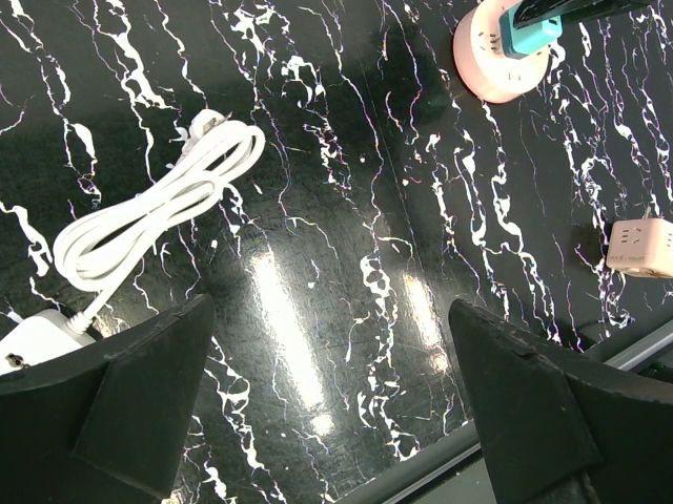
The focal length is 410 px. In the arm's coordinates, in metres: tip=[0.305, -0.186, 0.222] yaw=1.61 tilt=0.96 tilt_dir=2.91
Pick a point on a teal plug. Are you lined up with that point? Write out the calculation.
Teal plug: at (522, 42)
Spot straight below the gripper: (245, 288)
Error right in the picture ≈ 0.229 m
Error up in the picture ≈ 0.223 m
Picture right, in the arm's axes = (cos(yaw), sin(yaw)) = (cos(1.61), sin(1.61)) = (-0.039, 0.999)
Picture up, in the arm's axes = (-sin(yaw), cos(yaw)) = (-0.999, -0.039)
Move = error right * picture right + error up * picture up = 0.229 * (-0.039, 0.999) + 0.223 * (-0.999, -0.039) = (-0.232, 0.220) m
Goal = tip + move = (0.305, -0.186) + (-0.232, 0.220) = (0.073, 0.034) m
Length of the move = sqrt((-0.232)^2 + 0.220^2) = 0.320 m
Lined up (within 0.02 m)? 0.320 >= 0.02, so no
